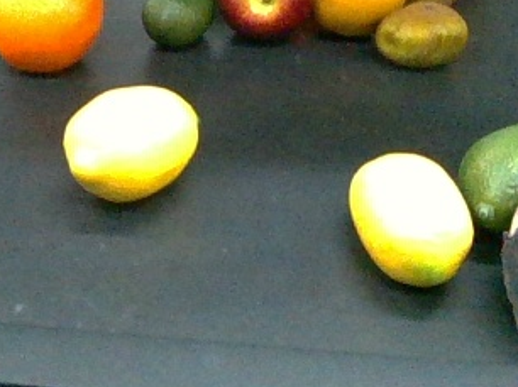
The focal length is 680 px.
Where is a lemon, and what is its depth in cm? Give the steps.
Pixel: (132, 137)
Edge pixels: (108, 91), (157, 190)
Size in the image = √((157 − 108)² + (190 − 91)²) = 110 px
Real size ≈ 7.0 cm
Depth = focal length × real size / size in the image = 680 × 7.0 / 110 = 43.3 cm
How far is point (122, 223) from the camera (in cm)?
40.5
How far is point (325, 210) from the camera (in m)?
0.41
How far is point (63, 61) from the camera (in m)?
0.56
